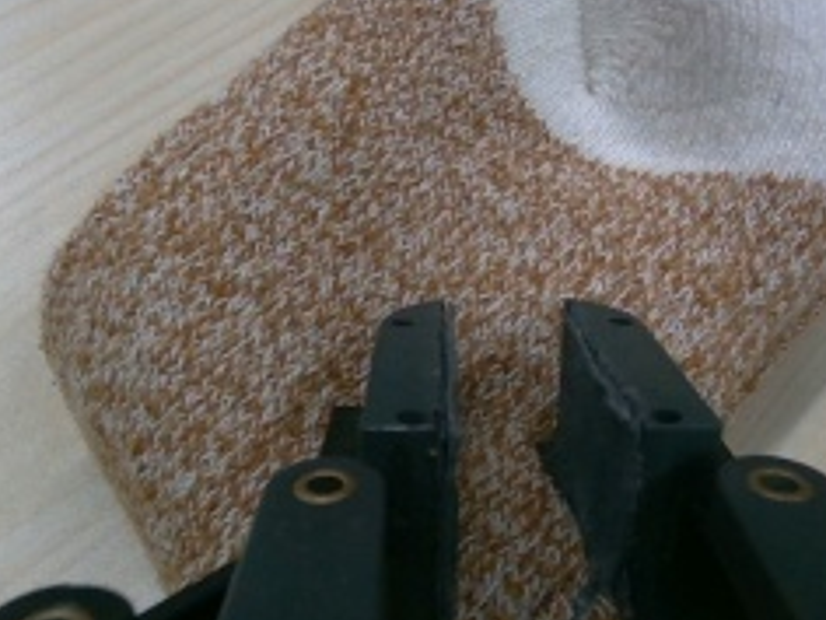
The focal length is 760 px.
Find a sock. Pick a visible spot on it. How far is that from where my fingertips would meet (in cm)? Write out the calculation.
Where the fingertips would meet: at (509, 362), depth ≈ 11.4 cm
Sock: at (607, 106), depth ≈ 13.8 cm
Forward = object depth − fingertip depth = 13.8 − 11.4 = 2.4 cm
Right of the fingertips ≈ 2.0 cm
Down from the fingertips ≈ -4.5 cm
Total distance = √(forward² + right² + down²) = √(2.4² + 2.0² + (-4.5)²) = 5.5 cm
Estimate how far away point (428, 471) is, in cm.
7.5
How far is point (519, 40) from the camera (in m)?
0.14
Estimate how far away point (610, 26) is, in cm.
13.6
